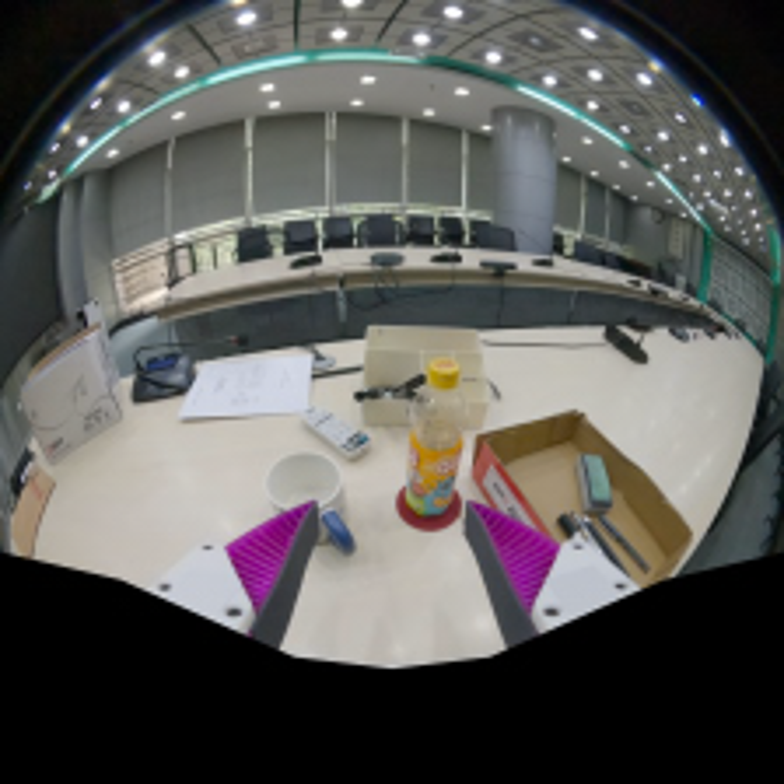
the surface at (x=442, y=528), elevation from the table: 0.000 metres
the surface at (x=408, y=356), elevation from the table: 0.088 metres
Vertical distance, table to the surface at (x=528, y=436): 0.045 metres
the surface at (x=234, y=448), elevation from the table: 0.000 metres
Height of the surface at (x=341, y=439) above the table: 0.022 metres
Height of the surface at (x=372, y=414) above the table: 0.026 metres
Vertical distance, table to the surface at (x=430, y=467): 0.104 metres
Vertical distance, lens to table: 0.351 metres
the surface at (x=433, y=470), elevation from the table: 0.099 metres
